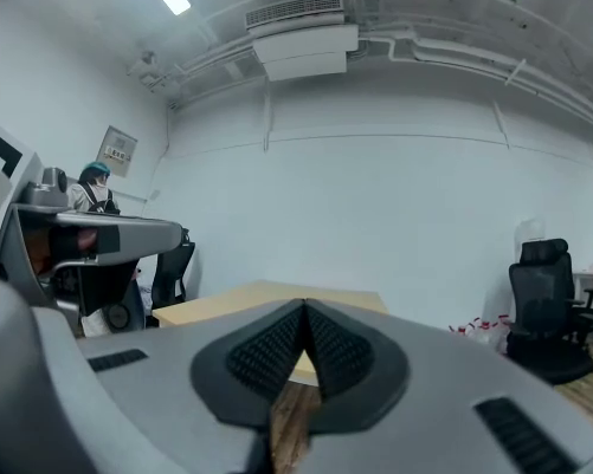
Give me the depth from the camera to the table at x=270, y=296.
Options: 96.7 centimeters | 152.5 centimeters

96.7 centimeters

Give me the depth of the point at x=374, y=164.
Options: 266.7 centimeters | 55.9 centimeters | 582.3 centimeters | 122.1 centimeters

122.1 centimeters

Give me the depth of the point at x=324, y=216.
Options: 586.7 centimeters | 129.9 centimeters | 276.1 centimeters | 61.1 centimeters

129.9 centimeters

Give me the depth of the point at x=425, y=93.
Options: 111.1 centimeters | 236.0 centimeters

111.1 centimeters

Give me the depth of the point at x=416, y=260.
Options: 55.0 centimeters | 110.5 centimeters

110.5 centimeters

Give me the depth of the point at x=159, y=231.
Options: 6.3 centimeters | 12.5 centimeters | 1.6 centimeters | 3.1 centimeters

12.5 centimeters

